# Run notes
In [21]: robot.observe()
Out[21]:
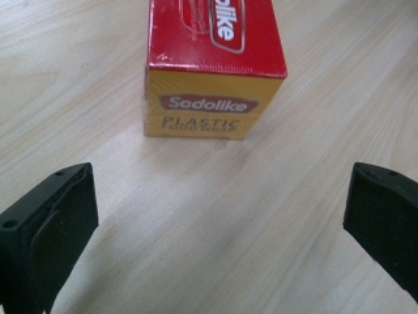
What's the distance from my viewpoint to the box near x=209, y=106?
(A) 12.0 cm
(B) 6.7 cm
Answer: A
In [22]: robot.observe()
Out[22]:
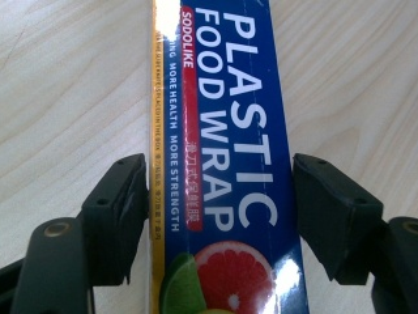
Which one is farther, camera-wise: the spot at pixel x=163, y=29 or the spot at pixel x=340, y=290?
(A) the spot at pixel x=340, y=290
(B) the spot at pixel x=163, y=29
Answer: A
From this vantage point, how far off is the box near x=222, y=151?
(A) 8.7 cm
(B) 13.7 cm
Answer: A
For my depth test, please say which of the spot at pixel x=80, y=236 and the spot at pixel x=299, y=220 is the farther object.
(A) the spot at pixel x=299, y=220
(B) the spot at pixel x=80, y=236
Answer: A
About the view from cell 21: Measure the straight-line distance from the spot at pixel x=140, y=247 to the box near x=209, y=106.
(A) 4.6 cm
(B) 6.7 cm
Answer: B
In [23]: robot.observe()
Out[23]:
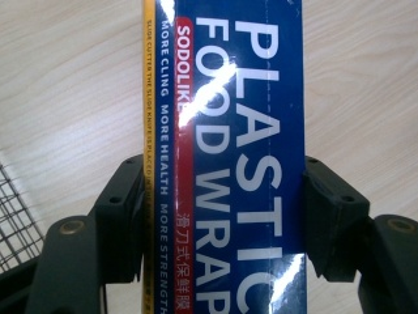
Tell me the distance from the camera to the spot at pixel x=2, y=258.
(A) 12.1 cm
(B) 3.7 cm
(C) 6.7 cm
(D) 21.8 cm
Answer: D
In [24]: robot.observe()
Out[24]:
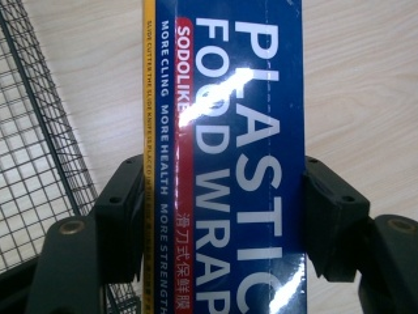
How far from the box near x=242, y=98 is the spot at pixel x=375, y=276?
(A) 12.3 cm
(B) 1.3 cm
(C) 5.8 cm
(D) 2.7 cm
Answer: C
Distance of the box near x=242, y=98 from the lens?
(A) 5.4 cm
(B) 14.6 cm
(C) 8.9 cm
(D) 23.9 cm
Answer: C
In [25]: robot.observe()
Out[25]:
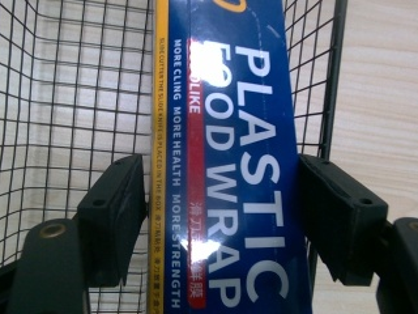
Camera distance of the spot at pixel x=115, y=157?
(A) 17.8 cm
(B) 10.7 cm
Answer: A
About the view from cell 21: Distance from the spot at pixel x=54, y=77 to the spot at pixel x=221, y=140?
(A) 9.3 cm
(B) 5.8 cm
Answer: A
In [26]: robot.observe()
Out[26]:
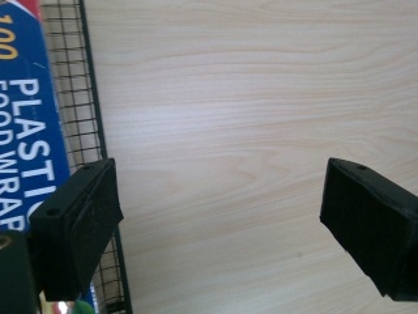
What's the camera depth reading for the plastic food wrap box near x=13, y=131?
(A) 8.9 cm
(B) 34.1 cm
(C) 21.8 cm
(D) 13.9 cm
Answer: D
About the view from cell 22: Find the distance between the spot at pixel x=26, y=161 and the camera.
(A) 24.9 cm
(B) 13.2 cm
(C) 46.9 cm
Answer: B
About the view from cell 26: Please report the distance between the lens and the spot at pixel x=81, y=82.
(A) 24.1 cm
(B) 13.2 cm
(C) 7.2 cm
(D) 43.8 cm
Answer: A
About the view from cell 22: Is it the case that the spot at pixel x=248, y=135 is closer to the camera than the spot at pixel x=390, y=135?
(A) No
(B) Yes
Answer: B
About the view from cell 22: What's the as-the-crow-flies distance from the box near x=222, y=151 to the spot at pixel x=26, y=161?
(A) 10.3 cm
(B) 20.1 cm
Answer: A
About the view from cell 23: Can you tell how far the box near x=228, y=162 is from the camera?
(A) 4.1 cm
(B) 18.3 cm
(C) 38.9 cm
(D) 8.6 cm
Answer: D
